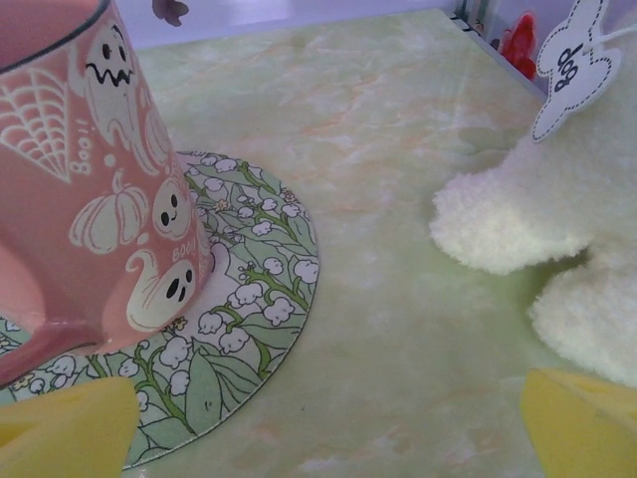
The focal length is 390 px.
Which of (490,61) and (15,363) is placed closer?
(15,363)

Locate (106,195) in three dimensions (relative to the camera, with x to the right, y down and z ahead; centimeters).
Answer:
(-6.3, -1.3, 11.3)

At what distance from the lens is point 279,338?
0.17 m

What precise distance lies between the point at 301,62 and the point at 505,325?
0.858 ft

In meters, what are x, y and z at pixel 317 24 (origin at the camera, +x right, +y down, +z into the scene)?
(-0.004, -0.207, 0.371)

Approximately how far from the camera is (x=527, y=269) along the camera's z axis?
18.7 centimetres

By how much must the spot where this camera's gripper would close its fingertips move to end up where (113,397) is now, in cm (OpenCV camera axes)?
(-4.8, -0.1, -0.8)

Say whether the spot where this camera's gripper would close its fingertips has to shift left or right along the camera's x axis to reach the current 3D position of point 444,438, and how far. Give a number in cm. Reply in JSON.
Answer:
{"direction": "right", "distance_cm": 4.4}

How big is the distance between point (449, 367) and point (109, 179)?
0.467 ft

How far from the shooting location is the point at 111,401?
3.31 inches

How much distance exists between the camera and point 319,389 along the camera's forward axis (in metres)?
0.15

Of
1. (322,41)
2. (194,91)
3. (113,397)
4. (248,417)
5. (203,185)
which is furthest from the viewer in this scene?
(322,41)

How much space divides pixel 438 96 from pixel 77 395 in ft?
0.94

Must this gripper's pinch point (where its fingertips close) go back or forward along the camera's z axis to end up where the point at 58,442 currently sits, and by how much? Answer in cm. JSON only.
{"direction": "back", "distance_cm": 2.5}

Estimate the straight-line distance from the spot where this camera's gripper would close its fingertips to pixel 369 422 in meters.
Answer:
0.07

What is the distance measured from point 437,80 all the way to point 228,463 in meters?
0.29

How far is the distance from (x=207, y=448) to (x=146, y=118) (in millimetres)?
119

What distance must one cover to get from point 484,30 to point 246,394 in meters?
0.44

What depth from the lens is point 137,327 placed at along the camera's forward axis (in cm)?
15.3

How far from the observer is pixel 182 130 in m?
0.27

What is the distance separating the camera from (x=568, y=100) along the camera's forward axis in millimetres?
125

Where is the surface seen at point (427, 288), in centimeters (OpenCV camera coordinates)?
(5.0, 2.3, 18.4)

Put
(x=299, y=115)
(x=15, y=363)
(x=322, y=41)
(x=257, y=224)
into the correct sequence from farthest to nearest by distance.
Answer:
1. (x=322, y=41)
2. (x=299, y=115)
3. (x=257, y=224)
4. (x=15, y=363)

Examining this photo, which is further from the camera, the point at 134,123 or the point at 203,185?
the point at 203,185

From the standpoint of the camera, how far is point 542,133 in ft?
0.44

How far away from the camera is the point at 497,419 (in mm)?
146

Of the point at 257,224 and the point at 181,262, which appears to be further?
the point at 257,224
